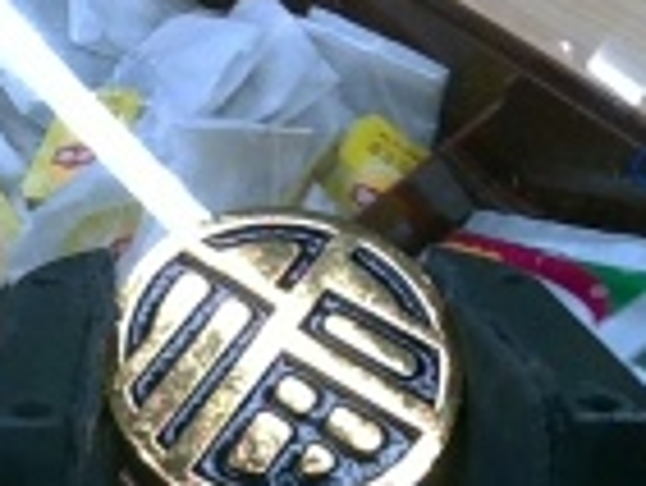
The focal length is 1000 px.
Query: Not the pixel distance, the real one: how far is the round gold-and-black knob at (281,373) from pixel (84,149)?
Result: approximately 0.152 m
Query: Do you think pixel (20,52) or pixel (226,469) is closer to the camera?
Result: pixel (226,469)
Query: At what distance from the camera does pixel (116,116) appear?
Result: approximately 0.229 m
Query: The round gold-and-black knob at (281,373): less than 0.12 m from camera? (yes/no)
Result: yes
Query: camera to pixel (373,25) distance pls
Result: approximately 0.252 m
